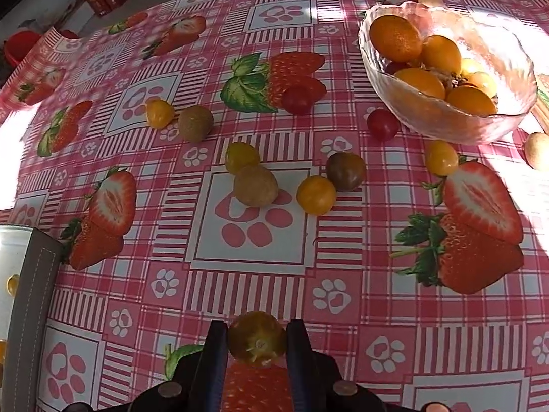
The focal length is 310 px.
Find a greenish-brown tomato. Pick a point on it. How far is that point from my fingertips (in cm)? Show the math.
Where the fingertips would meet: pixel (257, 338), depth ~ 12.9 cm
Greenish-brown tomato: pixel (256, 345), depth ~ 11.0 cm
Forward = object depth - fingertip depth = 11.0 - 12.9 = -1.9 cm
Right of the fingertips ~ 0.0 cm
Down from the fingertips ~ -0.3 cm
Distance = sqrt(forward**2 + right**2 + down**2) = sqrt((-1.9)**2 + 0.0**2 + (-0.3)**2) = 1.9 cm
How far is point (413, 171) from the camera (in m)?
0.162
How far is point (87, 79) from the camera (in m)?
0.323
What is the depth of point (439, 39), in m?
0.150
